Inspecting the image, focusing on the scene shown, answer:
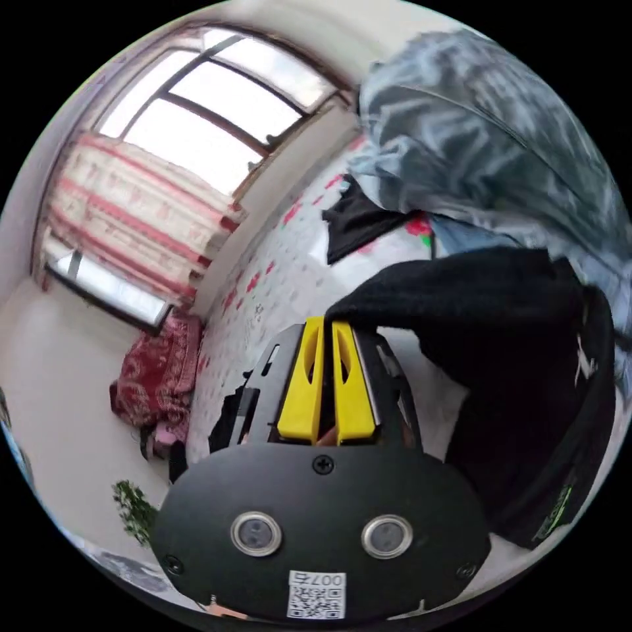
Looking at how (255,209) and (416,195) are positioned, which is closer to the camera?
(416,195)

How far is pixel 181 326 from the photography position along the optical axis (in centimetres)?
166.0

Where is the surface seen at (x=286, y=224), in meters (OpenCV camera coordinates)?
(-0.231, -0.710, 1.228)

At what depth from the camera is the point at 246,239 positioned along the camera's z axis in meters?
1.653

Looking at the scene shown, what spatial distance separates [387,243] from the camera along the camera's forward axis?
1.422ft

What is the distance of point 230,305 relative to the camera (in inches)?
53.82

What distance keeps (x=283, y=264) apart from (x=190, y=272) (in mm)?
1311

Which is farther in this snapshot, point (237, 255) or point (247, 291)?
point (237, 255)

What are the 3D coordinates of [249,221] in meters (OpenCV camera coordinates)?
(-0.655, -0.973, 1.563)

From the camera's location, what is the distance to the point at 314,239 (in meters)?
0.759

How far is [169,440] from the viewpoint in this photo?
936mm

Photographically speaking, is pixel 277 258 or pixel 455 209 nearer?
pixel 455 209

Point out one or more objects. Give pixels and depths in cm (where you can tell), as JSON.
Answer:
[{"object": "blurred grey-blue garment", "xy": [487, 137]}, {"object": "striped curtain", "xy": [131, 217]}, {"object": "red patterned blanket", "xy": [158, 375], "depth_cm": 116.2}, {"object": "black sleeve", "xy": [461, 296]}]

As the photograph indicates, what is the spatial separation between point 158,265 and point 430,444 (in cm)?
221.7

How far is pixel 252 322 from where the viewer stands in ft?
2.850

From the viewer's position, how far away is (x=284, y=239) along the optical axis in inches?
42.71

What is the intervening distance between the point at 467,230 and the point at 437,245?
0.251 ft

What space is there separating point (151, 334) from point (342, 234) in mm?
1913
